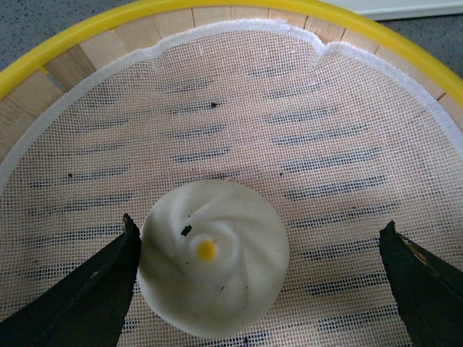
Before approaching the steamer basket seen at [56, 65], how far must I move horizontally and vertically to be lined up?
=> 8.3 centimeters left, 5.0 centimeters up
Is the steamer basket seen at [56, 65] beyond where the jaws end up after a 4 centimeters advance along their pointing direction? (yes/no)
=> yes
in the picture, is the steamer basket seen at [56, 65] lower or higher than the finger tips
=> higher
